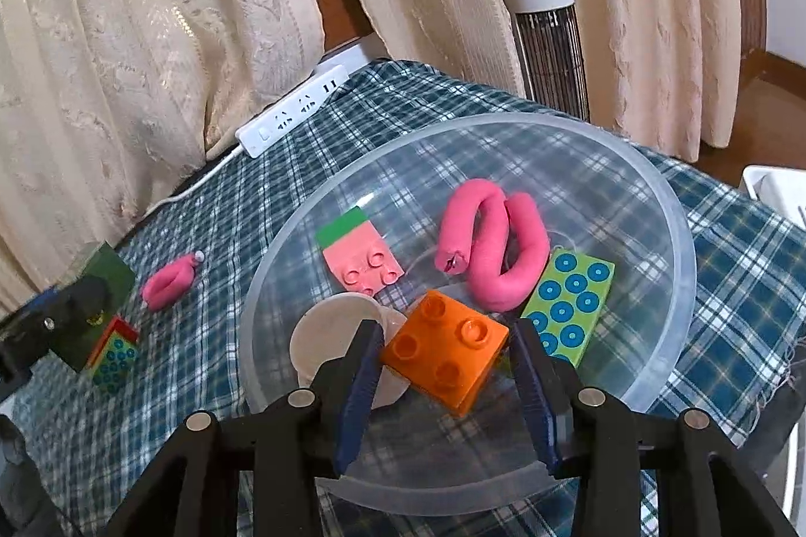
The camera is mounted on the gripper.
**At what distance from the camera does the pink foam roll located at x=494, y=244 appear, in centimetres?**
Somewhere near 17 centimetres.

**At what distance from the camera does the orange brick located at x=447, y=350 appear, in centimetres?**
Close to 11 centimetres.

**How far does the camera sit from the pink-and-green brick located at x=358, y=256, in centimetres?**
Around 18 centimetres.

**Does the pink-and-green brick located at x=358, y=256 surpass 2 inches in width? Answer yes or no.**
no

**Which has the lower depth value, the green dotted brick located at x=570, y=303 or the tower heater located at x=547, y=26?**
Pretty sure it's the green dotted brick.

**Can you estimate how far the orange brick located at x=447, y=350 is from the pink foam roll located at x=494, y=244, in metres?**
Looks like 0.07 metres.

